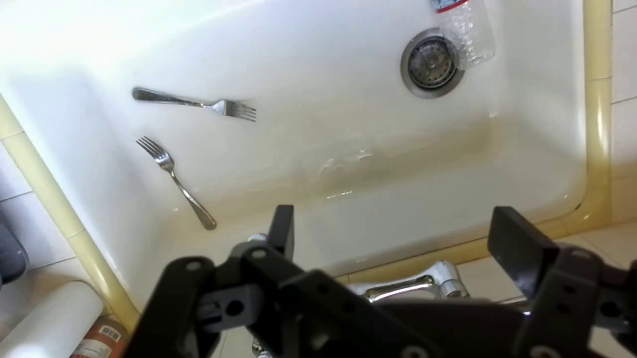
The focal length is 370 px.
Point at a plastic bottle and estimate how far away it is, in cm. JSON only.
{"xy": [463, 25], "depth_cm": 56.7}
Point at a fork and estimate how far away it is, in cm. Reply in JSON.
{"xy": [162, 158], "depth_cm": 65.2}
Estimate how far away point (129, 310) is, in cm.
58.5
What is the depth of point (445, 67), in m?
0.605
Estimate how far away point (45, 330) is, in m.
0.465
